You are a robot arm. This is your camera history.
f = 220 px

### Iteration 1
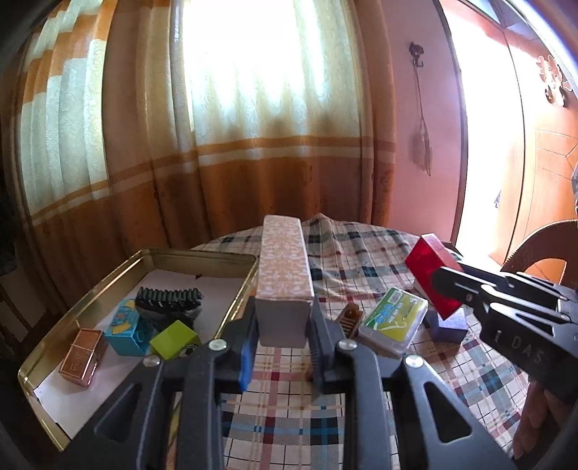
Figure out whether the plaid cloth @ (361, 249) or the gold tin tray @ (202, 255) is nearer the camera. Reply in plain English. The nearer to the camera, of the gold tin tray @ (202, 255) and the plaid cloth @ (361, 249), is the gold tin tray.

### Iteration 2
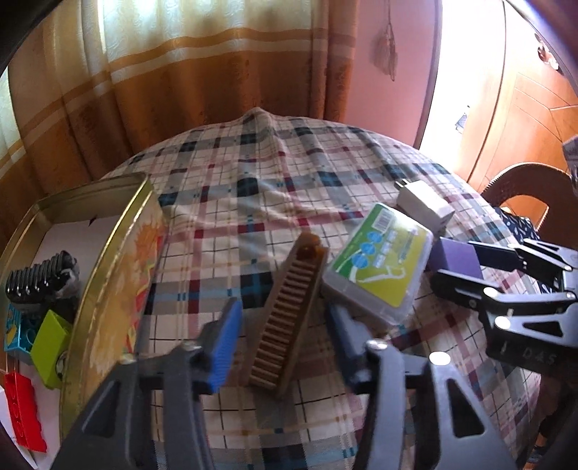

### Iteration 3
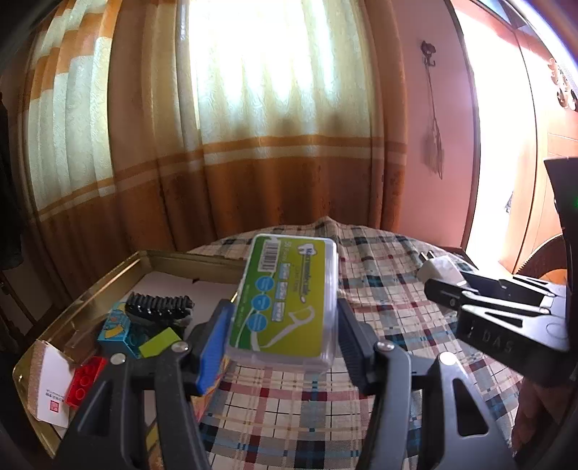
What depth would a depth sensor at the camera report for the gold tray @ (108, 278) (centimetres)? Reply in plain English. In this image, the depth of the gold tray @ (108, 278) is roughly 23.0cm.
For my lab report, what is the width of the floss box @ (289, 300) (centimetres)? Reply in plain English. The width of the floss box @ (289, 300) is 5.0cm.
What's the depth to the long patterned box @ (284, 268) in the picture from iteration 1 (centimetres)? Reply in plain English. Seen from the camera, the long patterned box @ (284, 268) in the picture from iteration 1 lies at a depth of 10.7cm.
